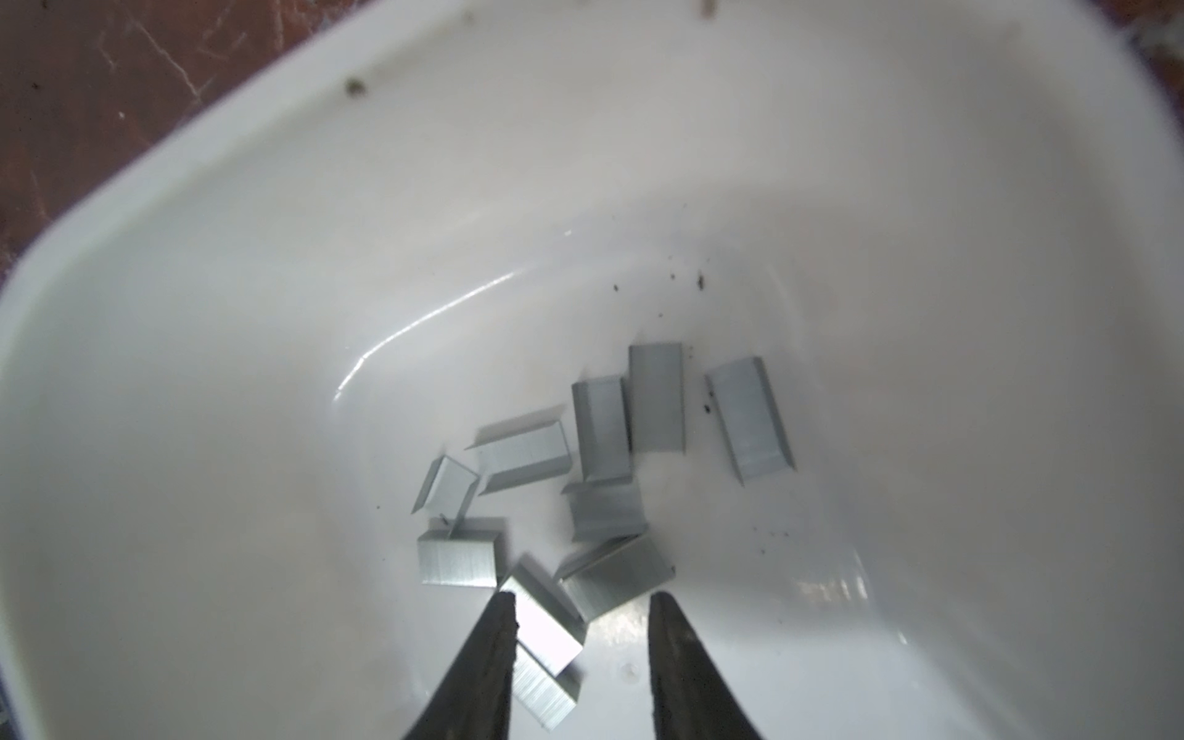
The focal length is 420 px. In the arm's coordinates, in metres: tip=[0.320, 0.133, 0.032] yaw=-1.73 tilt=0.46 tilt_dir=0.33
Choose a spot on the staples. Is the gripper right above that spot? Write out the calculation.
Staples: at (599, 429)
Spot straight below the gripper: (586, 571)
Offset right in the image ≈ 0.003 m
Offset up in the image ≈ 0.036 m
Image right, in the arm's axes = (cos(yaw), sin(yaw)) = (cos(-1.73), sin(-1.73)) = (-0.159, -0.987)
Image up, in the arm's axes = (-sin(yaw), cos(yaw)) = (0.987, -0.159)
Move = offset right · image right + offset up · image up = 0.003 · (-0.159, -0.987) + 0.036 · (0.987, -0.159) = (0.035, -0.009) m
New position = tip + move = (0.320, 0.133) + (0.035, -0.009) = (0.355, 0.124) m
Length of the move = √(0.035² + (-0.009)²) = 0.036 m
Lined up (within 0.02 m)? 0.036 ≥ 0.02, so no
